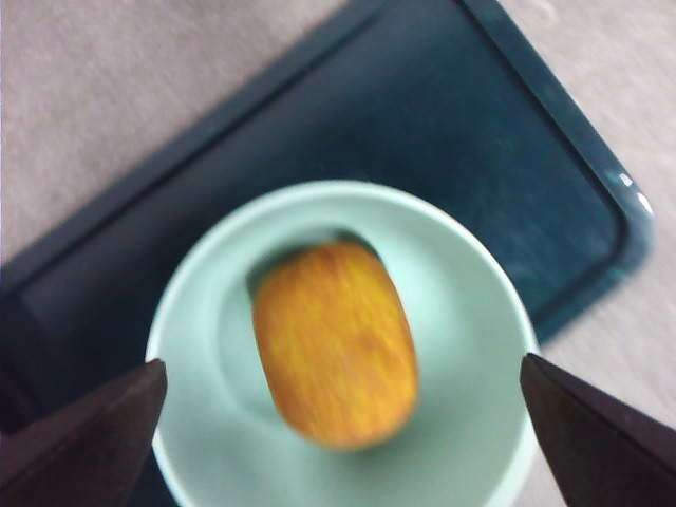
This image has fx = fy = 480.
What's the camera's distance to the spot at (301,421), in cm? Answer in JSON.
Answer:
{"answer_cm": 16.5}
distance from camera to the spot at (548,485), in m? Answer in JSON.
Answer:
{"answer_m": 0.204}
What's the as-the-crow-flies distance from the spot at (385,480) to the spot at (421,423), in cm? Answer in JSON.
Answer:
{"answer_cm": 2.7}
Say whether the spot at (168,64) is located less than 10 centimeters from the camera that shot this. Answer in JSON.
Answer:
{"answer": false}
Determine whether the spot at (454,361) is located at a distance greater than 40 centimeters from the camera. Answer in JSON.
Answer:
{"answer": false}
